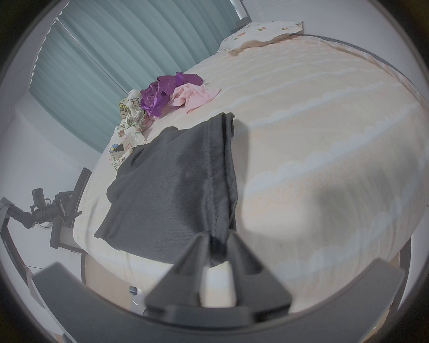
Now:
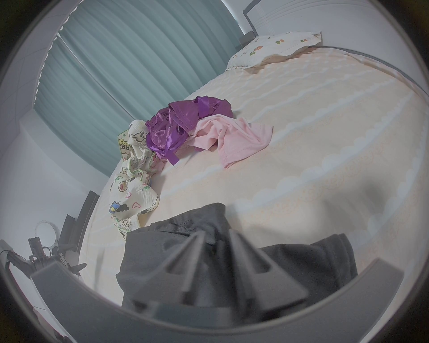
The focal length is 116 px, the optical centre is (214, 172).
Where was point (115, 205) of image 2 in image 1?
[114, 146]
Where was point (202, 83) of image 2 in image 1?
[195, 62]
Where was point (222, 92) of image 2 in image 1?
[205, 70]
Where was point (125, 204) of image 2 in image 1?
[121, 144]
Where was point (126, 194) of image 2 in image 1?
[123, 137]
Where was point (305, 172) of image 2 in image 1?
[225, 106]
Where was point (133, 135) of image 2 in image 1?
[131, 99]
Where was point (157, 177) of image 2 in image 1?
[146, 131]
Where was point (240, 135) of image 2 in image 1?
[198, 94]
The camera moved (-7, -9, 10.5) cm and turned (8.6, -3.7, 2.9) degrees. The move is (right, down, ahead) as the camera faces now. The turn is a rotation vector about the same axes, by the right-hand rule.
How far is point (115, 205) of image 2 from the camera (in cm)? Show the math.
In image 1: (114, 146)
Lens distortion: too large to triangulate
Estimated depth ≈ 19.4 cm
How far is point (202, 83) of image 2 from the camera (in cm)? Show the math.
In image 1: (195, 62)
Lens distortion: too large to triangulate
Estimated depth ≈ 115.5 cm
